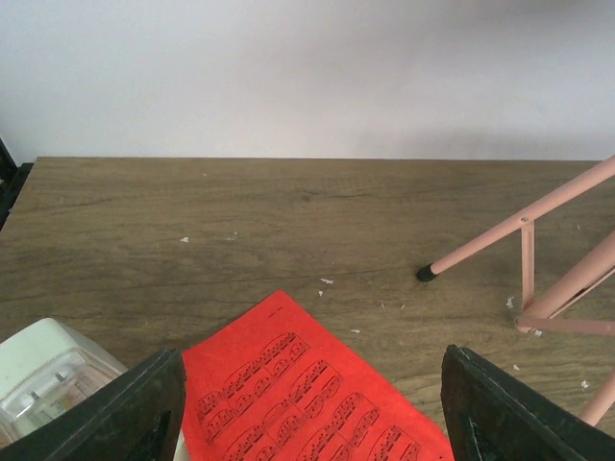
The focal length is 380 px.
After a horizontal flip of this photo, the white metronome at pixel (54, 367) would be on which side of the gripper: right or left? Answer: right
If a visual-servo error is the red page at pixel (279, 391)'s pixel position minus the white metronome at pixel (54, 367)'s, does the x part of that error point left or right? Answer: right
